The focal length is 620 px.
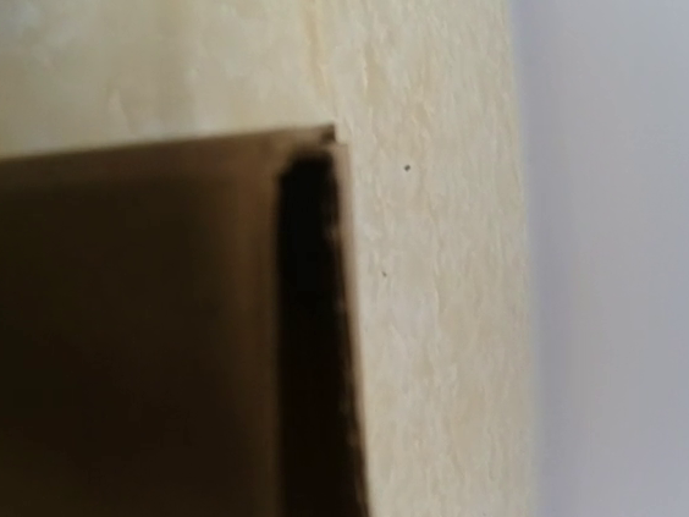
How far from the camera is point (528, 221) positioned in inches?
23.08

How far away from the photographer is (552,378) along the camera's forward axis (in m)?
0.618

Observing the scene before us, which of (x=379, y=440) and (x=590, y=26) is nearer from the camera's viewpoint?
(x=379, y=440)

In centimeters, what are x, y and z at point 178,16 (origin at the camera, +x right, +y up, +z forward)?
(-5.4, 7.9, 19.3)

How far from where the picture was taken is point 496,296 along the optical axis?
18.88 inches

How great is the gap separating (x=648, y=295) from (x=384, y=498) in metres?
0.366

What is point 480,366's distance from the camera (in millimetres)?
451

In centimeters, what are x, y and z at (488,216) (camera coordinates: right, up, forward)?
(10.8, 3.1, 46.3)

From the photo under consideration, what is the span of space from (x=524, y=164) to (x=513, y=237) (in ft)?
0.274

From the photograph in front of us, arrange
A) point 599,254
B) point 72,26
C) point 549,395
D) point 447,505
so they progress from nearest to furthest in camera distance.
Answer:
point 72,26, point 447,505, point 599,254, point 549,395

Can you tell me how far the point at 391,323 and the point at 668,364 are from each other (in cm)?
37.6

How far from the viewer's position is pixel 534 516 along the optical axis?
617 mm

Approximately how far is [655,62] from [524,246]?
0.204 m

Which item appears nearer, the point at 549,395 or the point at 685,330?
the point at 685,330

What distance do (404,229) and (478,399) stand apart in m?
0.173

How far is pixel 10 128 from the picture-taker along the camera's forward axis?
0.144 m

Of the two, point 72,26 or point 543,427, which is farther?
point 543,427

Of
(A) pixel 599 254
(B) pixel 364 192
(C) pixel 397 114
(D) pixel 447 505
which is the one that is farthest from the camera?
(A) pixel 599 254

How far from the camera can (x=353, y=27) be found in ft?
0.949

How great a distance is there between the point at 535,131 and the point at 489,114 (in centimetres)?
12.6

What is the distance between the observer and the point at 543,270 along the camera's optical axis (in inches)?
23.60

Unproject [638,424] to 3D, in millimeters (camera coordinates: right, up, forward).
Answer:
(296, -168, 582)

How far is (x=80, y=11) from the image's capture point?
160 millimetres
